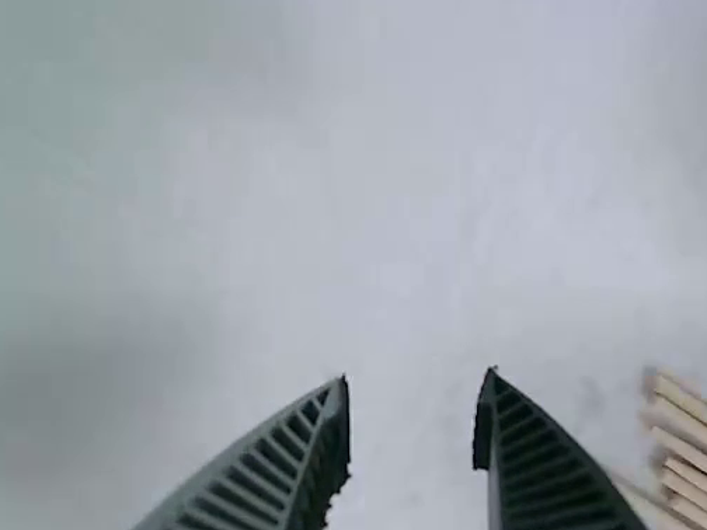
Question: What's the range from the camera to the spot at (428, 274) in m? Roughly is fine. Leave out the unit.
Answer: 0.21

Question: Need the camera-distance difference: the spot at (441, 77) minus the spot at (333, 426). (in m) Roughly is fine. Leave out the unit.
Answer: 0.09

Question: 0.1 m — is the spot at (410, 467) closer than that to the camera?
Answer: No

